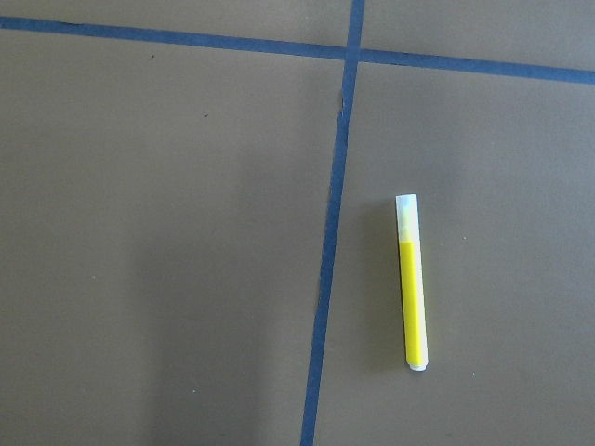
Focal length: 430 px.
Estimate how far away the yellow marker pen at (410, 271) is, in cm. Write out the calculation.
Actual size ~ 13.3 cm
Opposite edges: (406, 195), (417, 370)
Size in the image = sqrt((417 - 406)**2 + (370 - 195)**2) = 175 px
Depth = focal length * actual size / size in the image = 430 * 13.3 / 175 = 32.7 cm
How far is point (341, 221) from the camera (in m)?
0.338
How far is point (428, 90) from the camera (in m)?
0.336
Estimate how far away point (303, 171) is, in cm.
34.0
